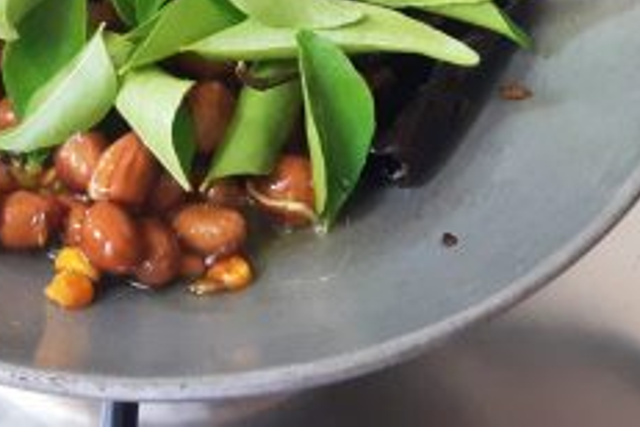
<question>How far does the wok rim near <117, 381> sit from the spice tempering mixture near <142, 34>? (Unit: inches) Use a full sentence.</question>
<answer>The wok rim near <117, 381> lies at a distance from the spice tempering mixture near <142, 34> of about 3.7 inches.</answer>
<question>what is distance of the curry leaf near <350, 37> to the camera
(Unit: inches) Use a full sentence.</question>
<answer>Relative to the camera, the curry leaf near <350, 37> sits at a depth of 18.8 inches.</answer>
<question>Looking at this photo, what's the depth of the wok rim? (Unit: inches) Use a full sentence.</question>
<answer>As far as I can tell, the wok rim is 16.2 inches from the camera.</answer>
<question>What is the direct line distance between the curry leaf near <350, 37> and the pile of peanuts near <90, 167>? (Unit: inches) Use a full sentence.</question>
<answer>Going straight from the curry leaf near <350, 37> to the pile of peanuts near <90, 167> covers 2.4 inches.</answer>
